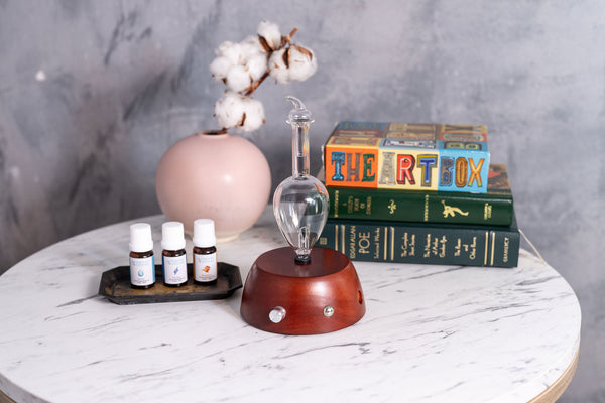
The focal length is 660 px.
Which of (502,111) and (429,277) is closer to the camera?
(429,277)

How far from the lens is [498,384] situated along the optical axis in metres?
0.73

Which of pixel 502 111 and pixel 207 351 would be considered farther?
pixel 502 111

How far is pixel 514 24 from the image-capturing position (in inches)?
51.0

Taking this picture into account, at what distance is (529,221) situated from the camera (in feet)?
4.60

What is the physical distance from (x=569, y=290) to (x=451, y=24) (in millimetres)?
601

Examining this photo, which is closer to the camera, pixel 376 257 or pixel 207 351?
pixel 207 351

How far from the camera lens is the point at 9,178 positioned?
1.53m

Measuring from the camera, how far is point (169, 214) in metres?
1.19

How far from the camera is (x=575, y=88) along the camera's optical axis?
1306 millimetres

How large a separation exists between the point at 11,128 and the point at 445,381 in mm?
1181

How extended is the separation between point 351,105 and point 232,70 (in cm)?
37

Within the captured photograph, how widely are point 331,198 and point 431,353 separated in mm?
376

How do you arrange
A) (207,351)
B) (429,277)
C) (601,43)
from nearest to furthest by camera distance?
(207,351)
(429,277)
(601,43)

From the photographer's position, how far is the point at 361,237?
1094mm

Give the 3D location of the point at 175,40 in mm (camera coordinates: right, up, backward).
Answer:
(-276, 351, -1430)

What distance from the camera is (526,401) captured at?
0.72 m

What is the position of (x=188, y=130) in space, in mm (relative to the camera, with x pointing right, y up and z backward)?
(-259, 161, -1481)

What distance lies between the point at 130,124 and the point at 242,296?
734 millimetres

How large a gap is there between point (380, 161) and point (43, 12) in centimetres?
86

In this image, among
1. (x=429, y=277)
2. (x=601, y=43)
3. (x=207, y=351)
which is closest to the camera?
(x=207, y=351)

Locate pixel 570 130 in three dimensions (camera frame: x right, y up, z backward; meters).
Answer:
(0.54, 0.14, -1.33)

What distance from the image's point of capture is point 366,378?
2.44ft
